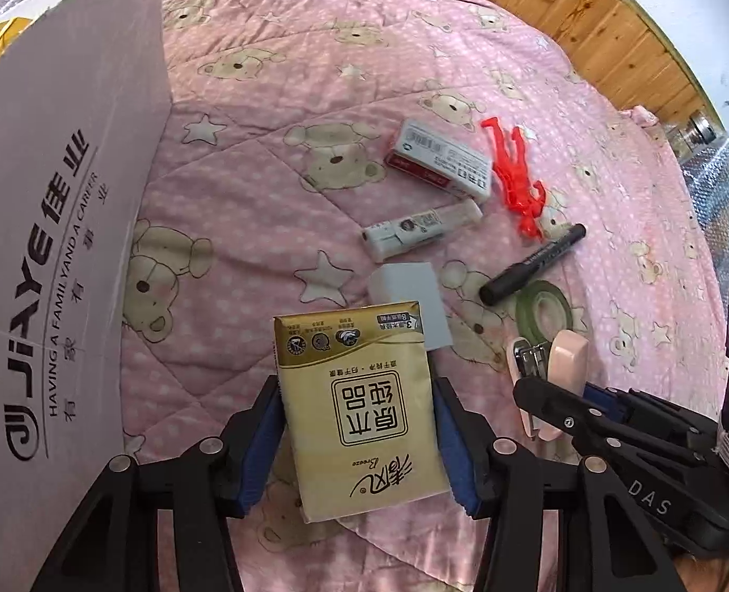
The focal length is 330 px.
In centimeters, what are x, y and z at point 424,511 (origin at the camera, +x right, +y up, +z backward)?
(3.1, -10.7, -13.4)

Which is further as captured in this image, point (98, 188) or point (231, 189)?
point (231, 189)

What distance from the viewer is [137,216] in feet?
0.449

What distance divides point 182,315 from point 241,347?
33 mm

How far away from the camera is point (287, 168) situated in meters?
0.172

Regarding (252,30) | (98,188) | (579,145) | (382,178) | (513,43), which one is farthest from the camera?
(513,43)

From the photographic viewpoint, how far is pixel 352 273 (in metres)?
0.162

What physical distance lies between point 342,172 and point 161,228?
0.106 meters

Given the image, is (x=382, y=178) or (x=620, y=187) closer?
(x=382, y=178)

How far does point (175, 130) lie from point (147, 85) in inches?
1.89

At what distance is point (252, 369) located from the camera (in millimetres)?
135

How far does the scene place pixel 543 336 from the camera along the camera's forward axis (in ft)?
0.594

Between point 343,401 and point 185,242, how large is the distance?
0.361ft

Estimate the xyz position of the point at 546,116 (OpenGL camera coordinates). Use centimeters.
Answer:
(20.9, 20.5, -28.7)

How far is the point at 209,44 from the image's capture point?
0.191m

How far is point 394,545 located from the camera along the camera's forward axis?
4.89 inches

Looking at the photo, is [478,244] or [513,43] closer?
[478,244]

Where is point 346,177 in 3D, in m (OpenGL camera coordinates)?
(-0.010, 0.069, -0.180)

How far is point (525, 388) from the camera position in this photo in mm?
148

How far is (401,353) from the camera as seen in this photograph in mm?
111

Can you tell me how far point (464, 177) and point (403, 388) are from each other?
142mm

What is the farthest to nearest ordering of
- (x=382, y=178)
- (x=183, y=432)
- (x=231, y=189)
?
(x=382, y=178)
(x=231, y=189)
(x=183, y=432)

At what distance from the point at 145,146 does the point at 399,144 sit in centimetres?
14.8
